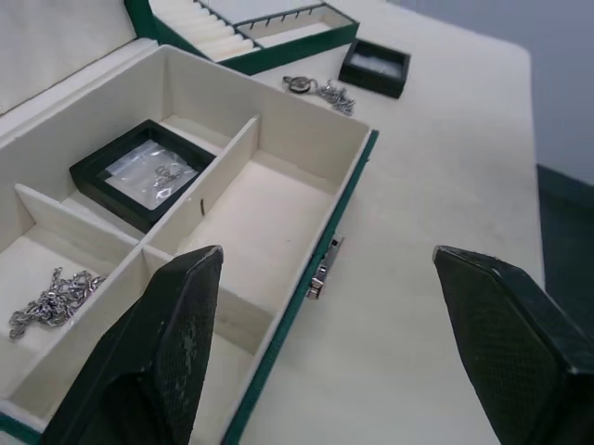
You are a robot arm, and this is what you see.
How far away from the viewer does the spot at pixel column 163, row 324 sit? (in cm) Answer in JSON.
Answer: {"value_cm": 6.2}
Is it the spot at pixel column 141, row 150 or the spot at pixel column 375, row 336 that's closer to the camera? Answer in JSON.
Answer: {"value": "spot at pixel column 375, row 336"}
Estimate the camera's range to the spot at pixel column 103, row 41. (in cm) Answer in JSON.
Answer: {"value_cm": 25.0}
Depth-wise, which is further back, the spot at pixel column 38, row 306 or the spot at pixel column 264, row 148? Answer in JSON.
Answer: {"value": "spot at pixel column 264, row 148"}
